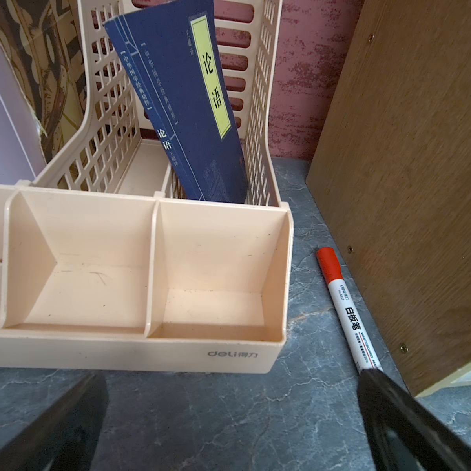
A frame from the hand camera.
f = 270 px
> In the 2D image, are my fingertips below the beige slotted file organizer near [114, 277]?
yes
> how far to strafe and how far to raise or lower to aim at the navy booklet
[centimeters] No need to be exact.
left: 5 / up: 12
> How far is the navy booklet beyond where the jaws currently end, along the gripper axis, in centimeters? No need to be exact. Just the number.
16
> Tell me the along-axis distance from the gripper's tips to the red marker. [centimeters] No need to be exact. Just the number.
8
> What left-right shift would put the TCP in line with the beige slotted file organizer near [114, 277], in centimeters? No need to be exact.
left: 9
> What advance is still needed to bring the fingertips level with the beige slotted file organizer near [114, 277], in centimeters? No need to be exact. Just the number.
10
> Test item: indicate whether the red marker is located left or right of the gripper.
right
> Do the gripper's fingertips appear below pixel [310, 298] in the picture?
yes
